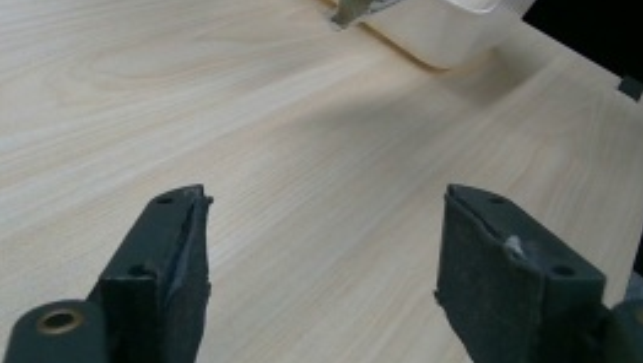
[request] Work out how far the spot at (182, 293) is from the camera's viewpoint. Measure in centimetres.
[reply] 7.9cm.
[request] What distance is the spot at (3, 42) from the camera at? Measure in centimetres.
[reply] 24.6cm.
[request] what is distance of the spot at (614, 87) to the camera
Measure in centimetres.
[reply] 51.5cm.
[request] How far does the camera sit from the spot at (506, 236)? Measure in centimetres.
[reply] 8.4cm.
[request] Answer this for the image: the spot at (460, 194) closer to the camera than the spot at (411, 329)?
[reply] Yes.
